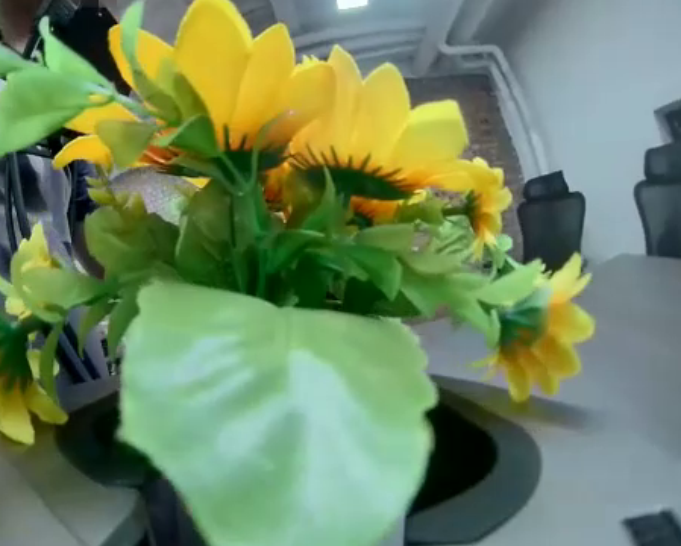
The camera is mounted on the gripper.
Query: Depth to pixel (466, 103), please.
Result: 1.791 m
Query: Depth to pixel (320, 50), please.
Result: 1.319 m
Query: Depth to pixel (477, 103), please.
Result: 1.796 m
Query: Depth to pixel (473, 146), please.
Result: 1.853 m
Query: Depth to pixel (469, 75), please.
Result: 1.747 m
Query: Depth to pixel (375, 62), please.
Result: 1.675 m
